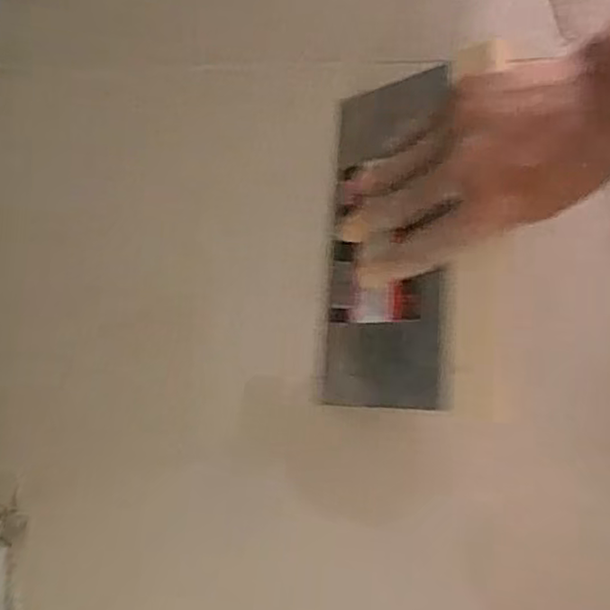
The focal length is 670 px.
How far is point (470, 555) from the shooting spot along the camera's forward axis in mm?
695

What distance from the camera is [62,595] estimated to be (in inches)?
23.49

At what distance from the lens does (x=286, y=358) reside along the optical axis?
2.575 feet

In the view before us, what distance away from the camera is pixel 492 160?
1.025 feet

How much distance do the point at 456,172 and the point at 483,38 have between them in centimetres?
18.2

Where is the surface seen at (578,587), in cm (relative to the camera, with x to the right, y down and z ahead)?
(25.5, 26.0, 66.9)

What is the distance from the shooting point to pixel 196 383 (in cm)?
74.7

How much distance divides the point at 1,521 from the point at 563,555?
1.758 ft

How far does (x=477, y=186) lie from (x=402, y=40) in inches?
7.17

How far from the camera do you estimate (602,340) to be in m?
0.423

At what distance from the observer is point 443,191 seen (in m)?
0.338

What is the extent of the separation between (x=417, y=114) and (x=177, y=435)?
46.8 centimetres

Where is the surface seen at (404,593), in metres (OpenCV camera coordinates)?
(0.093, 0.272, 0.676)

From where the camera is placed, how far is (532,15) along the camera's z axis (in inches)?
18.23

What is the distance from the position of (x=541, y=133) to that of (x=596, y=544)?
52.2cm

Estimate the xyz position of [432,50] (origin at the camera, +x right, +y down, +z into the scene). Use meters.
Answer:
(0.088, -0.176, 0.449)

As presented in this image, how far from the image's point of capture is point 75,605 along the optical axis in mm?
598
